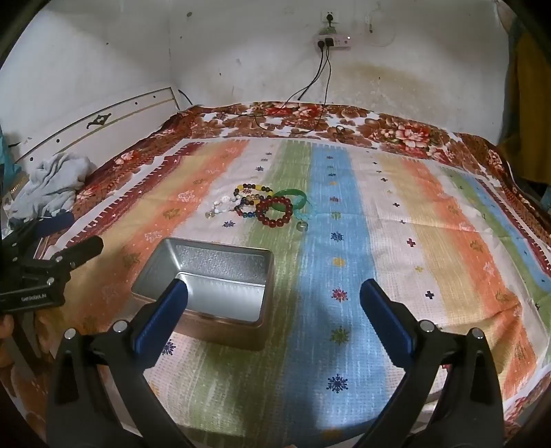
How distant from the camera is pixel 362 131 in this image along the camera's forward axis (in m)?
0.826

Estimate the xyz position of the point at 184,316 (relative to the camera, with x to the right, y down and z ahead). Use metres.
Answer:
(-0.086, 0.089, 0.172)

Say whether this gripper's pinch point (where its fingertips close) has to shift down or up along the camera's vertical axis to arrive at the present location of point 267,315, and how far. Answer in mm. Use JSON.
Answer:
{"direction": "down", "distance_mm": 55}

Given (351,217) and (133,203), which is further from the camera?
(133,203)

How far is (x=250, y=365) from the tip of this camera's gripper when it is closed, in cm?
12.9

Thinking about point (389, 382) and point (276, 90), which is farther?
point (276, 90)

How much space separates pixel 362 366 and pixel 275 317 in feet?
0.390

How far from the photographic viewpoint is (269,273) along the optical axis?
8.12 inches

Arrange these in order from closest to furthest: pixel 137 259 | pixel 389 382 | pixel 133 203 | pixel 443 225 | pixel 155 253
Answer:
pixel 389 382
pixel 155 253
pixel 137 259
pixel 443 225
pixel 133 203

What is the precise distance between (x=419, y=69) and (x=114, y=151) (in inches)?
61.51

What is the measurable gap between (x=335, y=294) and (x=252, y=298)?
10.8cm

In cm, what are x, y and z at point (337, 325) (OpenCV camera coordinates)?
(7.2, 12.1, 22.0)

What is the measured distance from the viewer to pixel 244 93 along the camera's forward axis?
1.039 metres

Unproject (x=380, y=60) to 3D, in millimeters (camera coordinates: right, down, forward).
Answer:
(526, -821, 731)

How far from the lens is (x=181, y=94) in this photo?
1.090 meters

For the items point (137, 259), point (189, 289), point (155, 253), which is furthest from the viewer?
point (137, 259)

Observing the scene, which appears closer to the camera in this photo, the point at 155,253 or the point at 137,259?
the point at 155,253

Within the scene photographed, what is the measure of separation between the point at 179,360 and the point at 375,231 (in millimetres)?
361

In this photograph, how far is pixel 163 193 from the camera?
18.35 inches

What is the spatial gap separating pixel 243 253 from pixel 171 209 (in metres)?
0.256

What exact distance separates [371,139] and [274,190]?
0.584m

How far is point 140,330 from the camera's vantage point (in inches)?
2.36

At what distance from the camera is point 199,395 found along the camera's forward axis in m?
0.151

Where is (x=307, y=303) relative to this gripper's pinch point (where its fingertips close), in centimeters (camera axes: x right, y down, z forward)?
(3.8, 6.4, 12.0)

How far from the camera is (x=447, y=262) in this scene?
0.921ft

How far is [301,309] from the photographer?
24.2 cm

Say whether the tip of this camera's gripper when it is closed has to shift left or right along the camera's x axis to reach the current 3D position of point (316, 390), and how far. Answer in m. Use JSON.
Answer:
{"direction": "right", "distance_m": 0.039}
